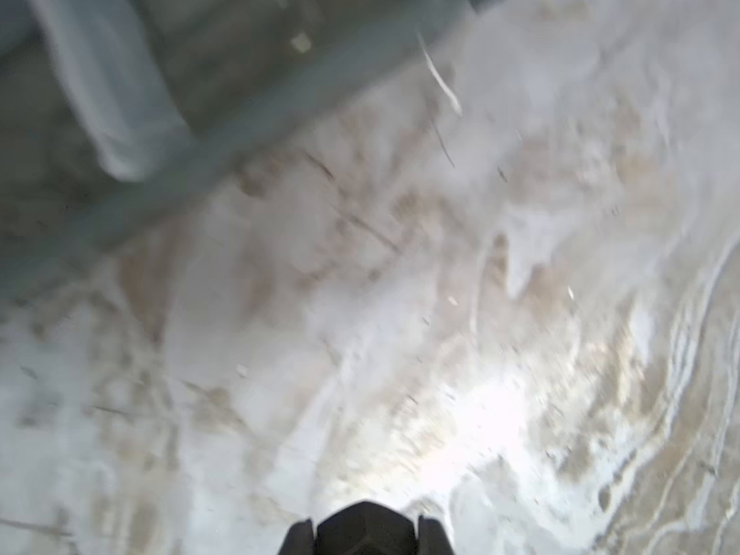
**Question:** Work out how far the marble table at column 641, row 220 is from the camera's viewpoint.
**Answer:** about 15.0 centimetres

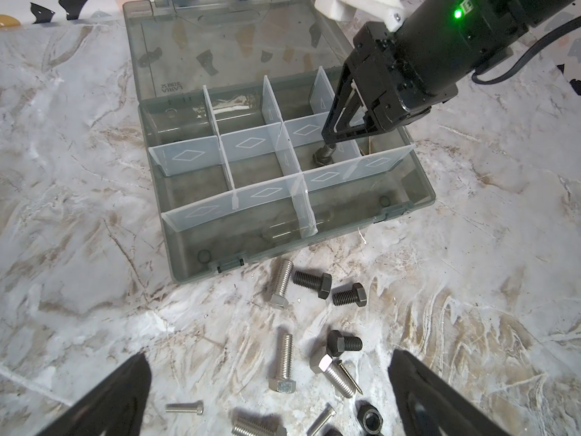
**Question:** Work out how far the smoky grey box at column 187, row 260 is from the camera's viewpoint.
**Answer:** about 26.6 centimetres

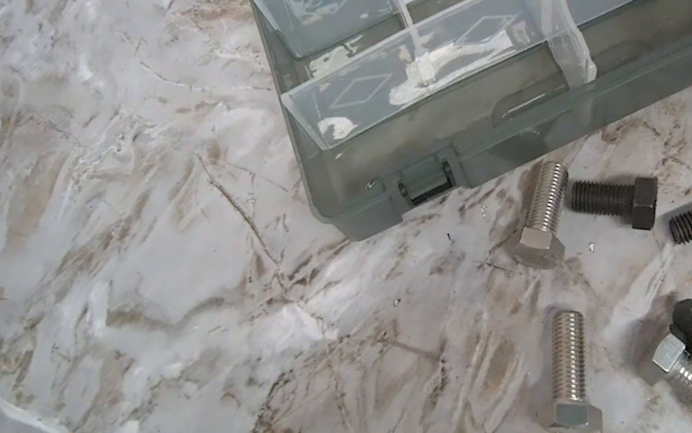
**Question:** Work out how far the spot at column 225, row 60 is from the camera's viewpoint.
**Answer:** about 38.7 centimetres

